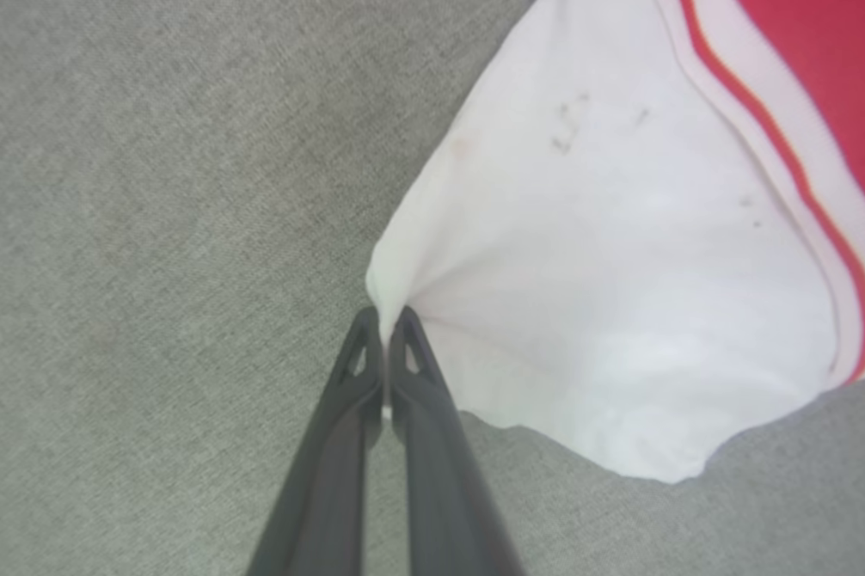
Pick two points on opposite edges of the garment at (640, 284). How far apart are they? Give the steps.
True span ≈ 13.1 cm
Edge pixels: (496, 56), (734, 434)
Apparent span = √((734 − 496)² + (434 − 56)²) = 447 px
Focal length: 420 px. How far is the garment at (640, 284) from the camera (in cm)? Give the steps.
Depth = focal length × true span ÷ apparent span = 420 × 13.1 ÷ 447 = 12.3 cm
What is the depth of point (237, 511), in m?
0.14
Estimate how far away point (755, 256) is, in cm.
11.3
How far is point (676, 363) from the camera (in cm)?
11.8
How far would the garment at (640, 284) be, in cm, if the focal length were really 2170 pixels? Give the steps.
Depth = focal length × true span ÷ apparent span = 2170 × 13.1 ÷ 447 = 63.6 cm
